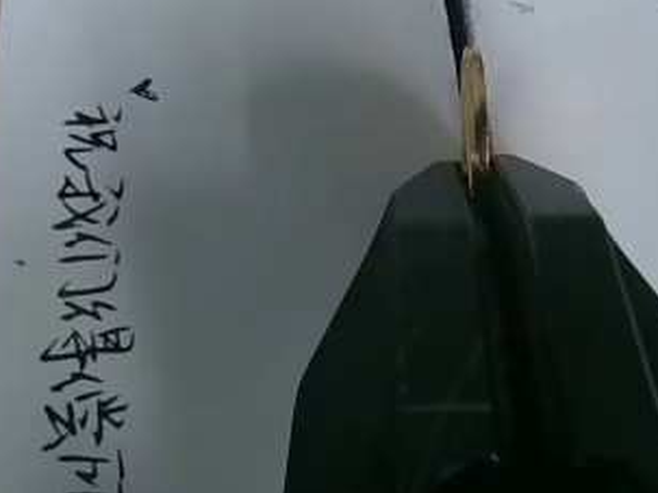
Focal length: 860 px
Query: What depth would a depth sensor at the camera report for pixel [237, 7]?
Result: roughly 11.9 centimetres
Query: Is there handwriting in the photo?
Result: Yes, there is handwriting in dark ink on the left side.
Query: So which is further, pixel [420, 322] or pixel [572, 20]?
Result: pixel [572, 20]
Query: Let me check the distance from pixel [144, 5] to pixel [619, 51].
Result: roughly 6.9 centimetres
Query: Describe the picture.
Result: Dark gripper jaws hold a thin object with a gold-coloured part over a pale surface that has handwritten Chinese-style characters running down the left side.
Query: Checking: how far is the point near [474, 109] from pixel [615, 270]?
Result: roughly 3.9 centimetres
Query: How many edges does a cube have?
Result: Twelve edges
